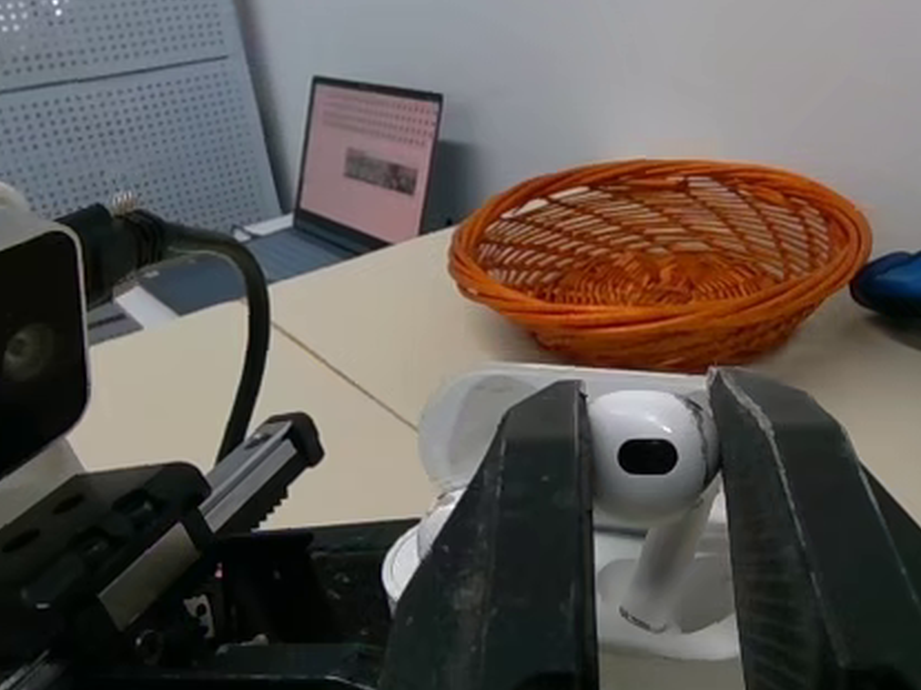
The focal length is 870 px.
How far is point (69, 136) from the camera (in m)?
1.182
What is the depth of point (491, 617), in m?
0.060
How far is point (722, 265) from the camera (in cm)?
63.7
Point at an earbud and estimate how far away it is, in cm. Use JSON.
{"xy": [655, 442], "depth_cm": 9.5}
